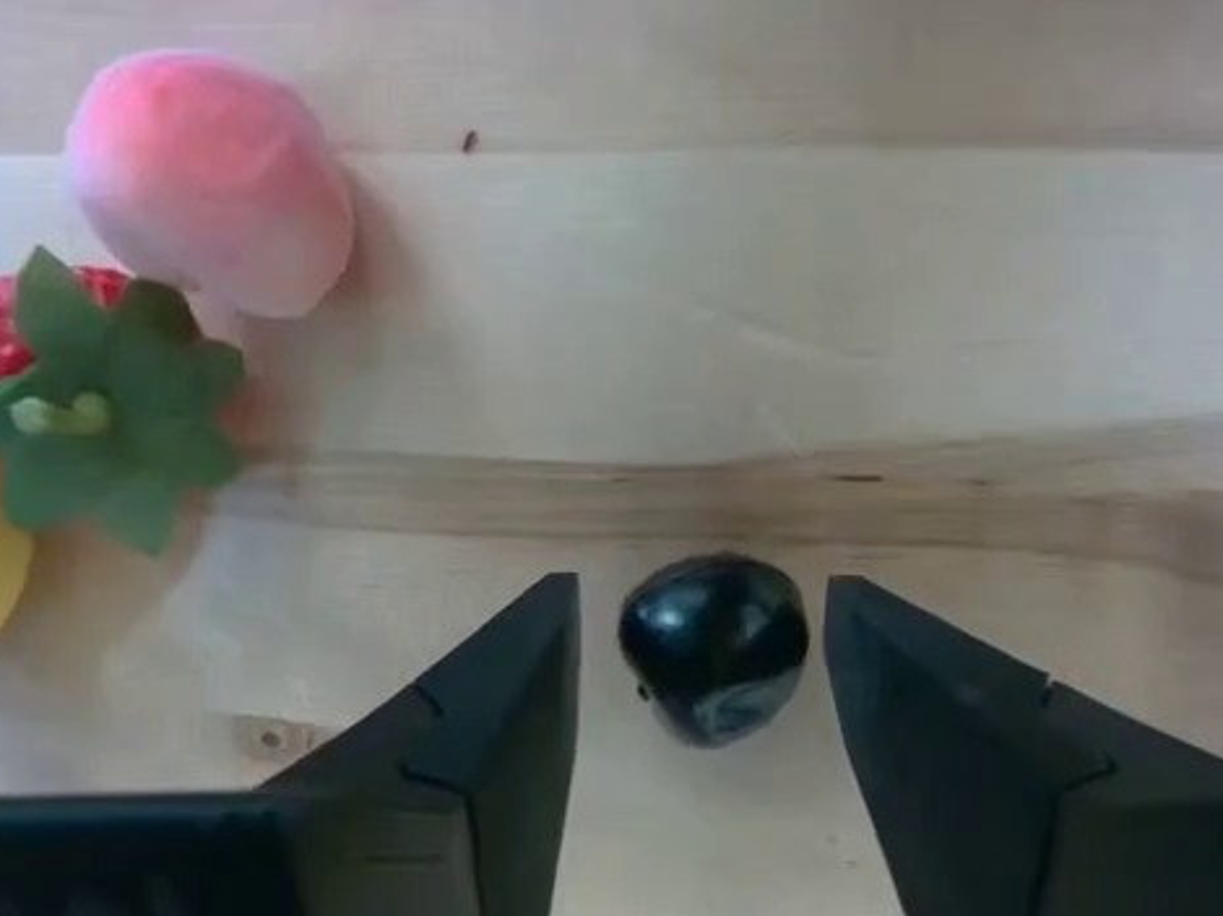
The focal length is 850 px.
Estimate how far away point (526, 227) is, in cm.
13.2
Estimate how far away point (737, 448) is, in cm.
13.1
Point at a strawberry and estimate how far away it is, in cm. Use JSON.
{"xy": [76, 391], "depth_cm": 12.1}
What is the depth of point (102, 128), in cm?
10.4
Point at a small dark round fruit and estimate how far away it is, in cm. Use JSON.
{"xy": [711, 646], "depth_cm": 10.8}
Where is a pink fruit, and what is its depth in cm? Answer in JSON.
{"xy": [209, 180], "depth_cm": 11.0}
